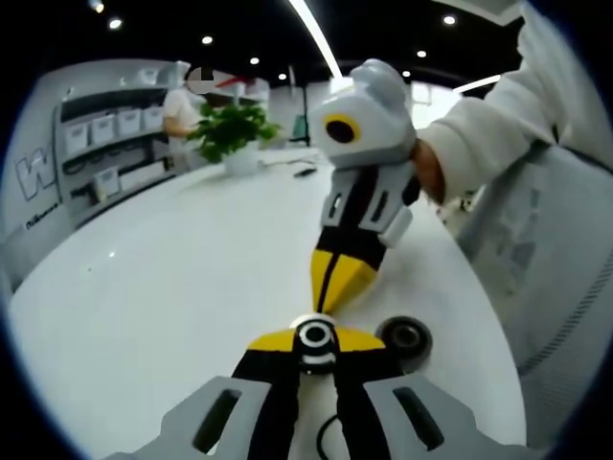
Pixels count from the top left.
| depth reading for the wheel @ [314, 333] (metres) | 0.127 |
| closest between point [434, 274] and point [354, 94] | point [354, 94] |
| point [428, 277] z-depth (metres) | 0.188 |
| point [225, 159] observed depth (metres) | 0.696 |
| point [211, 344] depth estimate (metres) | 0.129 |
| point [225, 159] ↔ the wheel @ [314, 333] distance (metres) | 0.749 |
